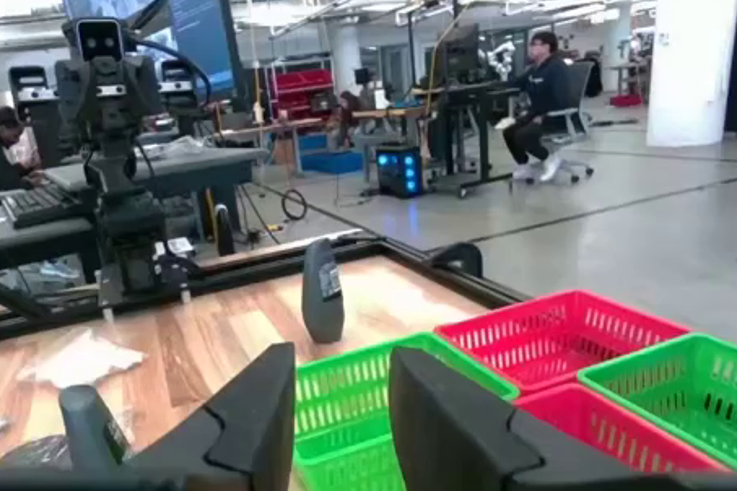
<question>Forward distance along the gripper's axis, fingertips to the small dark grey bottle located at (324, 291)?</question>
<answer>approx. 40.3 cm</answer>
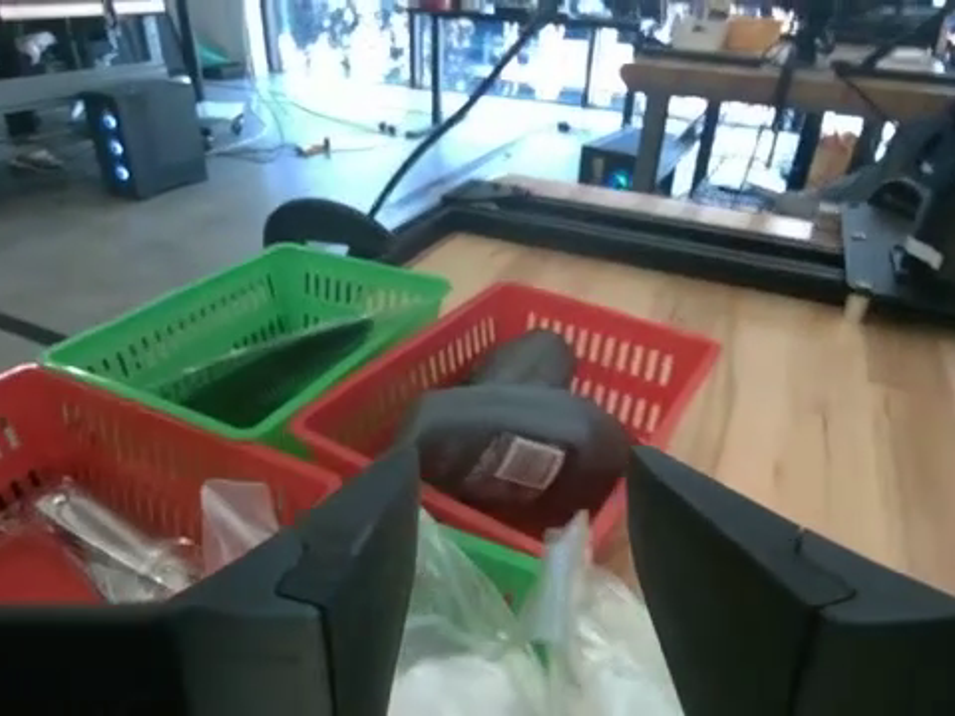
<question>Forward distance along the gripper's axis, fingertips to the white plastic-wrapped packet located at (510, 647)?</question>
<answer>approx. 2.6 cm</answer>
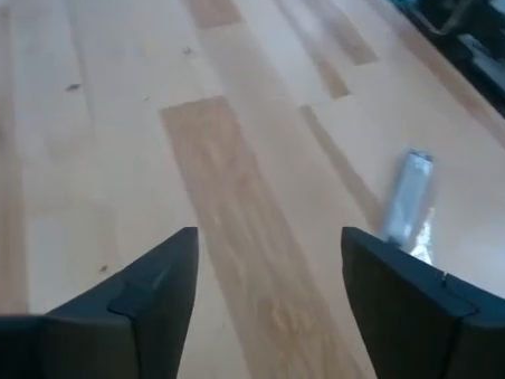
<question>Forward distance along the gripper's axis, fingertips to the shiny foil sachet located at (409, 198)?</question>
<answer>approx. 9.7 cm</answer>
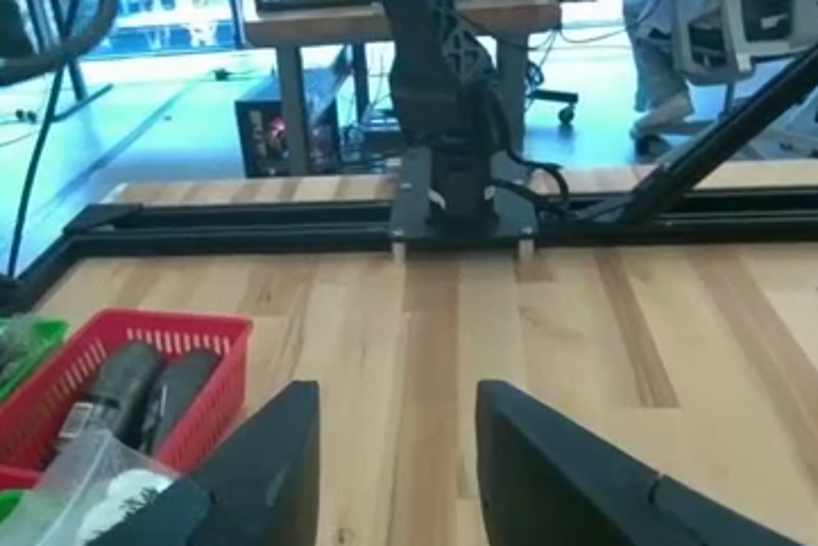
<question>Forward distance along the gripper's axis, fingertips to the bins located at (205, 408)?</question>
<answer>approx. 25.8 cm</answer>
